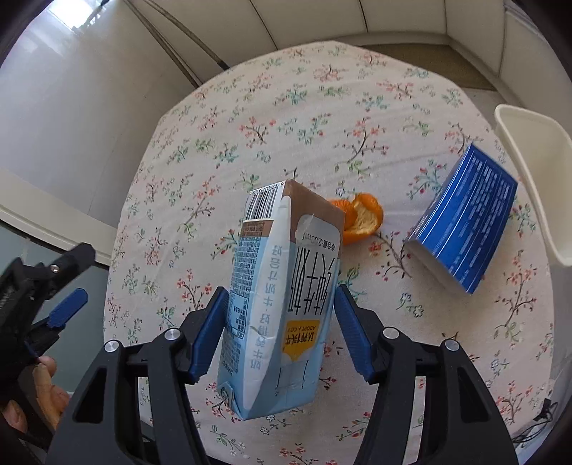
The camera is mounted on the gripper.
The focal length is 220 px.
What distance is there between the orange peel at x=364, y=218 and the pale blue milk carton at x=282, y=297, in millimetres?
112mm

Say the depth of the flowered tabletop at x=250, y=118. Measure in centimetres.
28.3cm

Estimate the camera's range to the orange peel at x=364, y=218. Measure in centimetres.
17.0cm

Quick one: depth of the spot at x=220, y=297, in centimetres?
10.1cm

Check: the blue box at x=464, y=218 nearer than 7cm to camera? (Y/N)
N

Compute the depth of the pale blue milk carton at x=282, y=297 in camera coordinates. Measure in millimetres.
89mm

